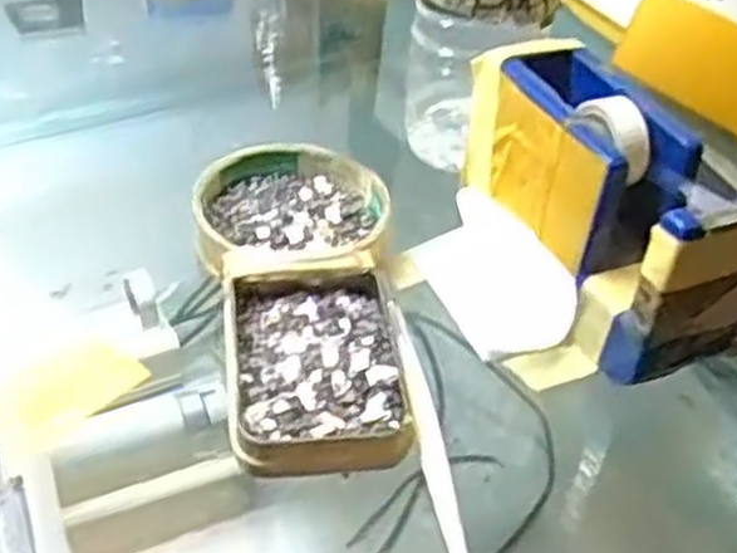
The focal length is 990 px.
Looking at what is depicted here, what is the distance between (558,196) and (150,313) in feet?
0.913

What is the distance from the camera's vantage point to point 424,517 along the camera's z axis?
531mm

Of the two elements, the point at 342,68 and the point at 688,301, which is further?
the point at 342,68

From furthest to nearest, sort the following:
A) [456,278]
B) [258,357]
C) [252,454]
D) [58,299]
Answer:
[58,299] → [456,278] → [258,357] → [252,454]

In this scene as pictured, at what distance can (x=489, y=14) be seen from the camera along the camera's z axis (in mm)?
427

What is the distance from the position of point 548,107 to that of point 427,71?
0.337ft

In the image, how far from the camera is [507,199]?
41.1 centimetres

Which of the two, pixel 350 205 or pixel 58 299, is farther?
pixel 58 299

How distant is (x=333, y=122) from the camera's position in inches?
38.08

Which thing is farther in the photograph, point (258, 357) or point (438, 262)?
point (438, 262)

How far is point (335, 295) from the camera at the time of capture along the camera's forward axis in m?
0.394

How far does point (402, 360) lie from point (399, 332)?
1.6cm

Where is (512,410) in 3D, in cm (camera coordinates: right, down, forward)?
(8.6, 7.9, 58.5)

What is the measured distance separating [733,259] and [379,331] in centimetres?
13.0

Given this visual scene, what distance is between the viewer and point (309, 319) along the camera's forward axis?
0.380m

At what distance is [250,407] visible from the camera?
34.3 centimetres

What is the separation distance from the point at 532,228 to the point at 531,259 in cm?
1.8

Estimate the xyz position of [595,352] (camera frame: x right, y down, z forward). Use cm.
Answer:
(8.9, 3.0, 38.5)

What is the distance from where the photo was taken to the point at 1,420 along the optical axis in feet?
1.119

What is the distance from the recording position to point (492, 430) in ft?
1.884

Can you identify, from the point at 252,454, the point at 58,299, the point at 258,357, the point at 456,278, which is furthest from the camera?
the point at 58,299

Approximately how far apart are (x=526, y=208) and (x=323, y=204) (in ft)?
0.298

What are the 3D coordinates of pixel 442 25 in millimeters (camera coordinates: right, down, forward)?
(34, -114, 449)
